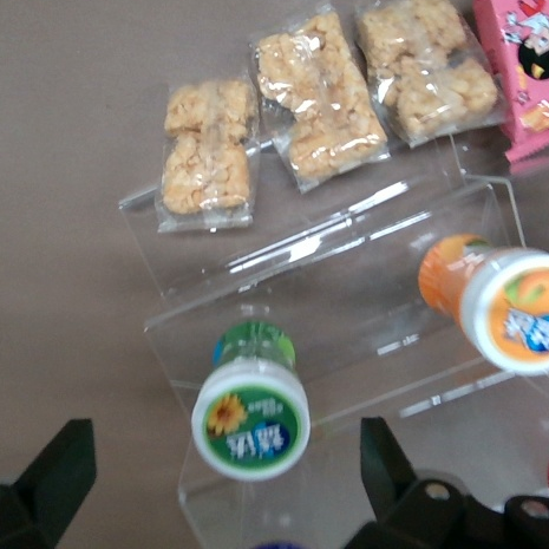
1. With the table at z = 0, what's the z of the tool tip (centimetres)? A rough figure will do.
The drop is 22 centimetres.
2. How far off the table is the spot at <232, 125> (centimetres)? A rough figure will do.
It's 4 centimetres up.
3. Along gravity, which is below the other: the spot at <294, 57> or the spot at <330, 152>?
It's the spot at <294, 57>.
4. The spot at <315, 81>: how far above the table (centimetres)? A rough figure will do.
Its height is 4 centimetres.
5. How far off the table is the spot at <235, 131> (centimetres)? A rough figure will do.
It's 4 centimetres up.
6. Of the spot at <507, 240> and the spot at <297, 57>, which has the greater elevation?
It's the spot at <297, 57>.
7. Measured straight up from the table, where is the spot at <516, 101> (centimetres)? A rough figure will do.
Its height is 6 centimetres.
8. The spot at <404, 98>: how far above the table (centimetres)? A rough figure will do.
Its height is 5 centimetres.
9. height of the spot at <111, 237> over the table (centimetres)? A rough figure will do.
It's 0 centimetres up.
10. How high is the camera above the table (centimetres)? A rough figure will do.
The camera is at 36 centimetres.
